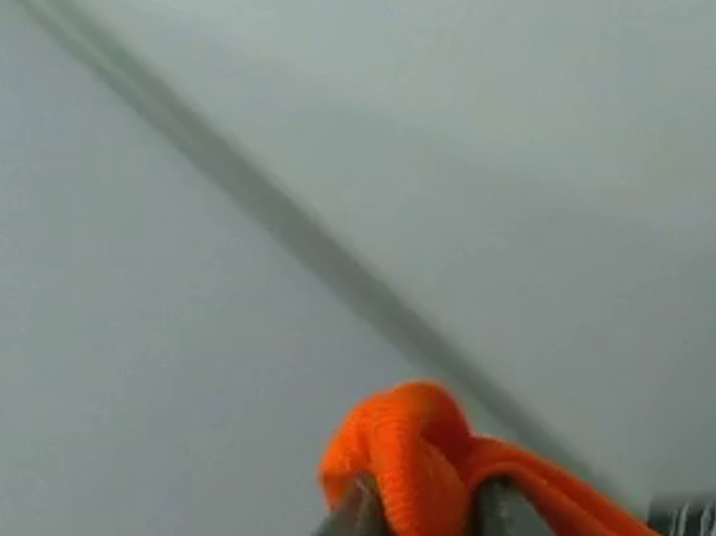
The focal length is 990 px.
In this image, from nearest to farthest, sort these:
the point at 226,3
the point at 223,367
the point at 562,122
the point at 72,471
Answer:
the point at 562,122 → the point at 226,3 → the point at 72,471 → the point at 223,367

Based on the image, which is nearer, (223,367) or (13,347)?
(13,347)

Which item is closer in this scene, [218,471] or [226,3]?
[226,3]

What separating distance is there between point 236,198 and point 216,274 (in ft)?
0.263

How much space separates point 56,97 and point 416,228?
366mm

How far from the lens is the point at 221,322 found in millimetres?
1002

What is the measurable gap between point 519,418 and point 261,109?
0.449m

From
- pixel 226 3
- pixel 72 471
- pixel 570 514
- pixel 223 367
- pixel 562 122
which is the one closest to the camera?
pixel 570 514

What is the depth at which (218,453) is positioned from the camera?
0.969 m

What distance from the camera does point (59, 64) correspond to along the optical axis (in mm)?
995

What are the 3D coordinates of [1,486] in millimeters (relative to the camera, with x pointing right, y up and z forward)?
(-311, -193, 880)

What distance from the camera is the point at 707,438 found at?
94.1 cm

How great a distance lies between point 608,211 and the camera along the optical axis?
0.778 meters

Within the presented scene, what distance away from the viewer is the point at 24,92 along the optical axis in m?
0.975

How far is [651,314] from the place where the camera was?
84.5cm

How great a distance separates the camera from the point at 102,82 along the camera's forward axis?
3.311 ft

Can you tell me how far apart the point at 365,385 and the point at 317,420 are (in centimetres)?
7.0

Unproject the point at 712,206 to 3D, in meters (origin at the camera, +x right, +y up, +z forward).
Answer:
(0.260, 0.046, 0.714)

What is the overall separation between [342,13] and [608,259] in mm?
291

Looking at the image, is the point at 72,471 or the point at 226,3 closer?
the point at 226,3

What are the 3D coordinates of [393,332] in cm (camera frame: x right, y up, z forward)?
(3.9, -7.0, 106.6)

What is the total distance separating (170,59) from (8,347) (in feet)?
0.984

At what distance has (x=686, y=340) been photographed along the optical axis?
0.846 meters
